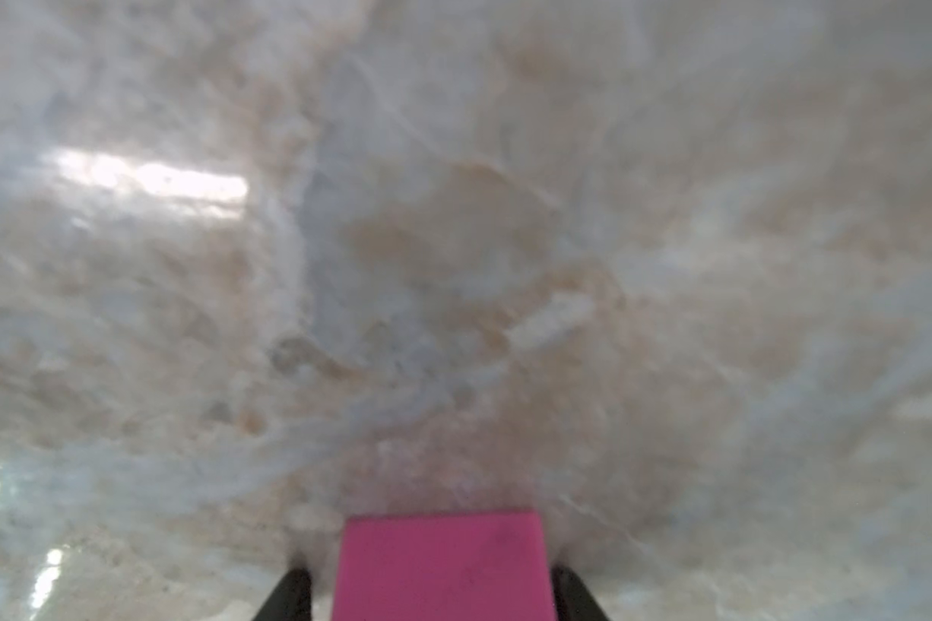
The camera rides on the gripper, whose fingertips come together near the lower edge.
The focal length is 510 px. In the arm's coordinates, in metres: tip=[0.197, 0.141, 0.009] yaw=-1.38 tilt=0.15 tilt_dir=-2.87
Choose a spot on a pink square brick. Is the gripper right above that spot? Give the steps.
Pink square brick: pixel (442, 584)
Where the gripper would land: (443, 598)
Error right in the picture ≈ 0.000 m
Error up in the picture ≈ 0.020 m
Picture right, in the arm's axes = (cos(yaw), sin(yaw)) = (cos(-1.38), sin(-1.38)) = (0.190, -0.982)
Picture up, in the arm's axes = (-sin(yaw), cos(yaw)) = (0.982, 0.190)
Move = error right × picture right + error up × picture up = 0.000 × (0.190, -0.982) + 0.020 × (0.982, 0.190) = (0.020, 0.004) m
New position = tip + move = (0.197, 0.141) + (0.020, 0.004) = (0.217, 0.145) m
Distance to move = √(0.020² + 0.004²) = 0.02040 m
Lined up (within 0.02 m)? 0.02040 ≥ 0.02, so no
